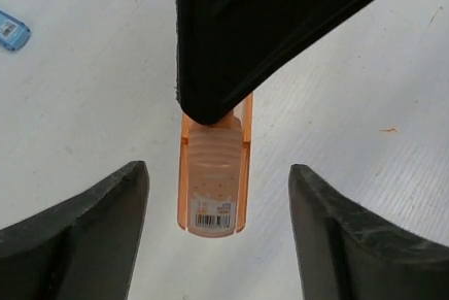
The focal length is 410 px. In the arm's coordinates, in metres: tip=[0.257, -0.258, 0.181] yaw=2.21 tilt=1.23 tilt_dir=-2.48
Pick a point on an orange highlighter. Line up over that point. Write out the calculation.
Orange highlighter: at (214, 152)
Spot straight below the gripper: (216, 173)
Offset right in the picture ~ 0.001 m
Offset up in the picture ~ 0.004 m
Picture right, in the arm's axes = (cos(yaw), sin(yaw)) = (cos(2.21), sin(2.21)) = (-0.597, 0.803)
Picture up, in the arm's axes = (-sin(yaw), cos(yaw)) = (-0.803, -0.597)
Move = offset right * picture right + offset up * picture up = 0.001 * (-0.597, 0.803) + 0.004 * (-0.803, -0.597) = (-0.004, -0.002) m
Goal = tip + move = (0.257, -0.258) + (-0.004, -0.002) = (0.253, -0.260) m
Length of the move = sqrt((-0.004)**2 + (-0.002)**2) = 0.004 m
Lined up before moving (within 0.02 m)? 0.004 < 0.02, so yes
